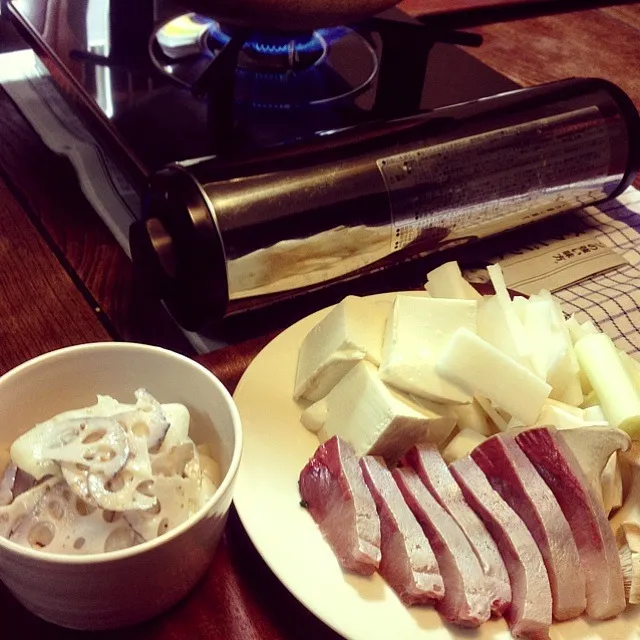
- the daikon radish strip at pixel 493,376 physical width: 2.0 cm.
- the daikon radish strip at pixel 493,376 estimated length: 4.9 cm.
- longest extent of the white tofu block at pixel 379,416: 5.4 cm.
